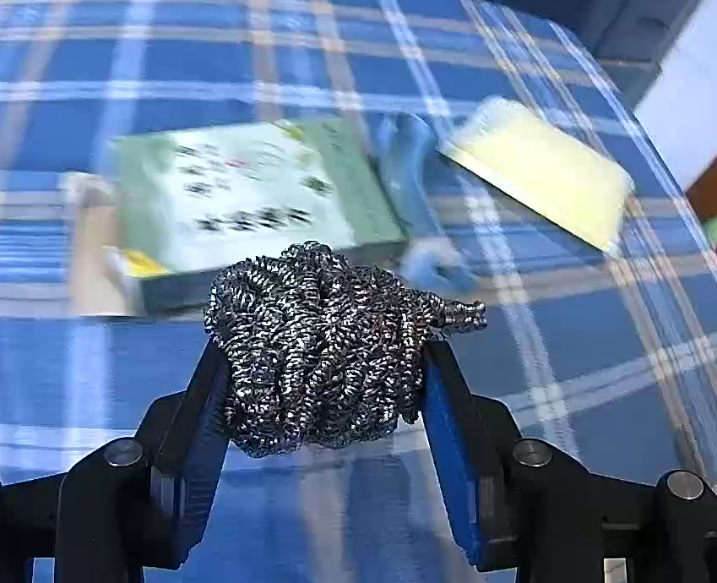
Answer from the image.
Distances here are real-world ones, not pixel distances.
As the crow flies, the spot at 133,295 to the spot at 55,307 is 3.1 cm.
The distance between the lens and the spot at 133,295 is 14.1 cm.
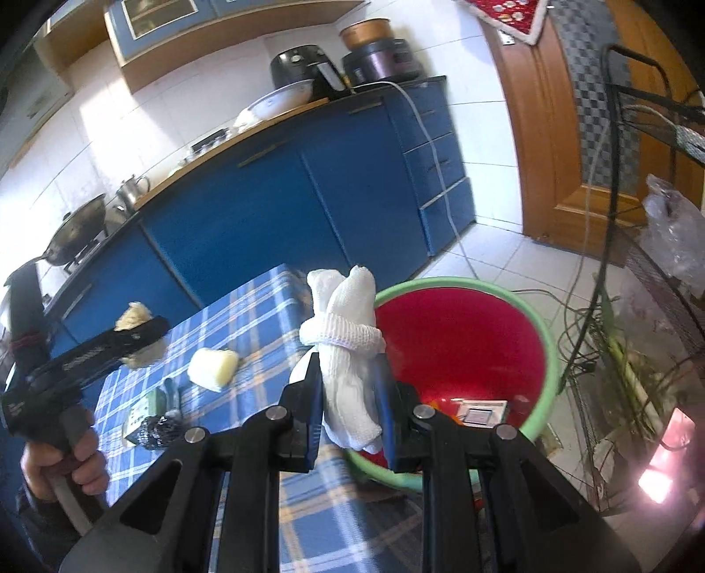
As the crow flies, the spot at 306,394 to the spot at 186,238 is 66.6 cm.
The distance between the lens and the spot at 410,301 is 34.3 cm.
